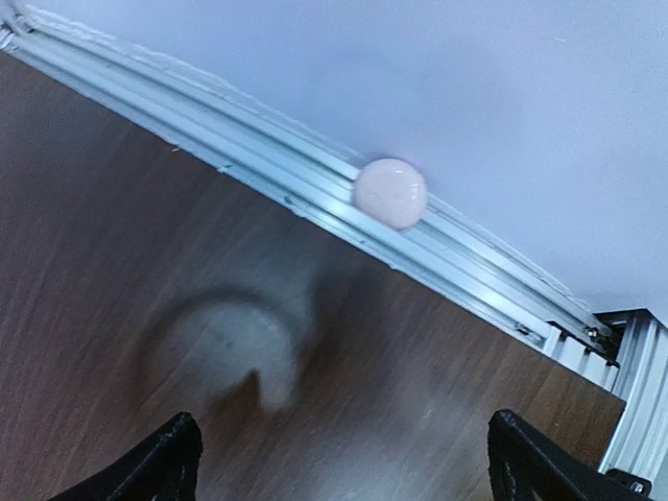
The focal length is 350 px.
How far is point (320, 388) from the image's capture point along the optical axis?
17.5 centimetres

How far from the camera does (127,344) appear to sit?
0.551 ft

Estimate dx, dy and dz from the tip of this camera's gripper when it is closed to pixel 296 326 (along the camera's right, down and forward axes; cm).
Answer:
(-2.4, -1.4, 8.9)

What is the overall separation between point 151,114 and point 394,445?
9.86 inches

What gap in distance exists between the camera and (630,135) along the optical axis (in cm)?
11.2

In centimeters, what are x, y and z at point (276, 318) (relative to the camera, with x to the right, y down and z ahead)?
(-3.3, 3.7, 18.1)

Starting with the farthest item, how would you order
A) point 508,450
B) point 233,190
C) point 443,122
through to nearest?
point 233,190 → point 443,122 → point 508,450

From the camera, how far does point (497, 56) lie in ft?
0.396

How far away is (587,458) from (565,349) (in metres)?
0.087

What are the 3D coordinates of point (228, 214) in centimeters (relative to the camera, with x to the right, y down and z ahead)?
(-6.2, -1.9, 19.0)

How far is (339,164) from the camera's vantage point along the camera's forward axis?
22.1cm

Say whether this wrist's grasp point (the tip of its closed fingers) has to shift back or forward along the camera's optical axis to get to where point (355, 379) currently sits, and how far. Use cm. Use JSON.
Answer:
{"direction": "forward", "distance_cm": 8.6}

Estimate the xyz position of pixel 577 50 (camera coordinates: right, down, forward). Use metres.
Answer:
(0.091, -0.075, 0.099)

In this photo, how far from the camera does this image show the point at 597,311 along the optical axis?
0.240 meters

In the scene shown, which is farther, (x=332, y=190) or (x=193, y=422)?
(x=332, y=190)

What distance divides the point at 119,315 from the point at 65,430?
3.43 inches

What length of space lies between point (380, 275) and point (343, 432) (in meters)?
0.088

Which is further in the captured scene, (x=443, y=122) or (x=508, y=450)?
(x=443, y=122)

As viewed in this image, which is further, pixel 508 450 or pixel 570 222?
pixel 570 222

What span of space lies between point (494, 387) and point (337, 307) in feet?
0.346

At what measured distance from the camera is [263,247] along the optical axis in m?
0.188

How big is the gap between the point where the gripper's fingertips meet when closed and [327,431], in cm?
8.9

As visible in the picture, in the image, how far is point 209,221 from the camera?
7.39 inches

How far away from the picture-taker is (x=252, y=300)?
0.181 m

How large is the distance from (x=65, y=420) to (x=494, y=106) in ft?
0.959

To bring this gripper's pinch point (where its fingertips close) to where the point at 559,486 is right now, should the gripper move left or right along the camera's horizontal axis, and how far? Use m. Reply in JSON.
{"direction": "right", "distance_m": 0.045}

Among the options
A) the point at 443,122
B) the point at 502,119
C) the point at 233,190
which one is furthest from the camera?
the point at 233,190
